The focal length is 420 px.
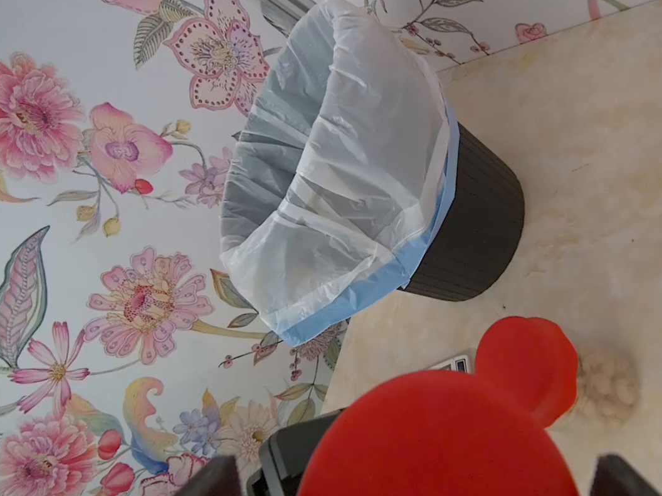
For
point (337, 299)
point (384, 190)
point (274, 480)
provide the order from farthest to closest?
point (337, 299), point (384, 190), point (274, 480)

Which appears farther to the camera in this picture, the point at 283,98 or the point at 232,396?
the point at 232,396

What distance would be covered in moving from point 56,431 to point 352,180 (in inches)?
21.98

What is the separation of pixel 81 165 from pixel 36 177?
0.153ft

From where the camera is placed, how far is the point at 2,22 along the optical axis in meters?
0.566

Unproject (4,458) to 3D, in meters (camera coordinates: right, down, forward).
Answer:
(-0.394, 0.245, 0.617)

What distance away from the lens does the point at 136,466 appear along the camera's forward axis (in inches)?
26.90

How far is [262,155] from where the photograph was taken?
0.516 metres

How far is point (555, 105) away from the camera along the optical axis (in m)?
0.456

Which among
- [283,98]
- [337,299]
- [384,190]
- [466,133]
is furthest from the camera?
[283,98]

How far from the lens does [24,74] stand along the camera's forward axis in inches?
22.83

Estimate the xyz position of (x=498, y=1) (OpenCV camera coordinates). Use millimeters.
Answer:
(206, -282, 485)

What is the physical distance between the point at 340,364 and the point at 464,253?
36.3 centimetres

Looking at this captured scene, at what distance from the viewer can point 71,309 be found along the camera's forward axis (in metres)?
0.627

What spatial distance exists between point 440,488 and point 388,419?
0.017 meters

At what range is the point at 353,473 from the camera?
9.2cm

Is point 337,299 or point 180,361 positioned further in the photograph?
point 180,361

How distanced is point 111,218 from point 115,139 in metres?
0.098

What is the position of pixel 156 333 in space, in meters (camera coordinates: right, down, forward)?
(-0.242, 0.116, 0.673)

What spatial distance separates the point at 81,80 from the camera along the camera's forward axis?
1.972 ft

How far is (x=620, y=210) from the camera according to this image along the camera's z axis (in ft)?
1.159

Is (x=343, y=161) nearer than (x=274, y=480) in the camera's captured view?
No

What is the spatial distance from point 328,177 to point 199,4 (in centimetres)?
46.6
